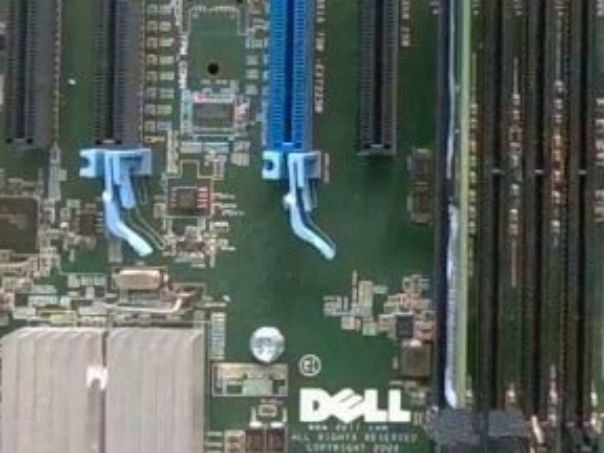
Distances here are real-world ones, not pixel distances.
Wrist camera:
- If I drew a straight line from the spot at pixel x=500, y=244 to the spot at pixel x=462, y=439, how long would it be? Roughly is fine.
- Roughly 0.07 m.
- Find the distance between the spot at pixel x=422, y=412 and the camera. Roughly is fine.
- Roughly 0.20 m.
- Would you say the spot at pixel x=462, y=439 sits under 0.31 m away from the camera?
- Yes.
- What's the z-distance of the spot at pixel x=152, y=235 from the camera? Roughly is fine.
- Roughly 0.21 m.
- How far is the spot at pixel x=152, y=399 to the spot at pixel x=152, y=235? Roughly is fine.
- Roughly 0.04 m.
